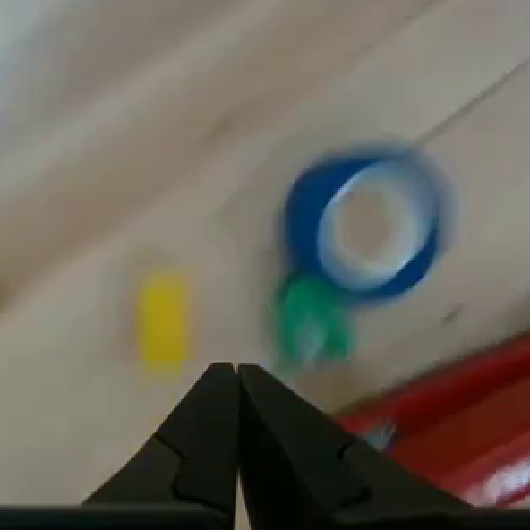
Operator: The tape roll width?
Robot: About 6.4 cm.
